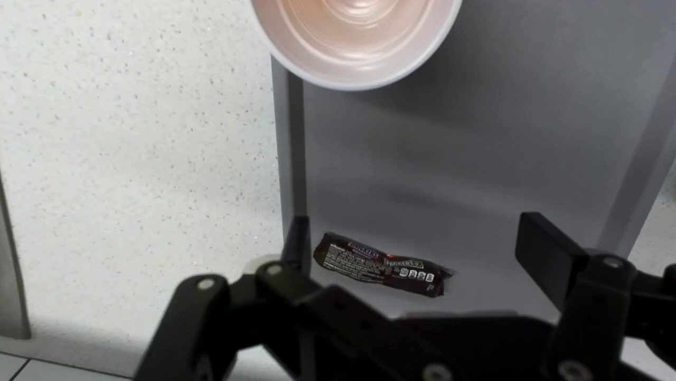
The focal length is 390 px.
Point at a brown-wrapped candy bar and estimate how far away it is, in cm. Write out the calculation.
Location: (380, 268)
Edge pixels: (377, 283), (386, 253)
Apparent span = √((386 − 377)² + (283 − 253)²) = 31 px
True span ≈ 2.9 cm
Distance = focal length × true span / apparent span = 390 × 2.9 / 31 = 36.5 cm
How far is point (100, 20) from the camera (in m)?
0.287
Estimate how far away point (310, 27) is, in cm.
21.4
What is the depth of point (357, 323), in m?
0.084
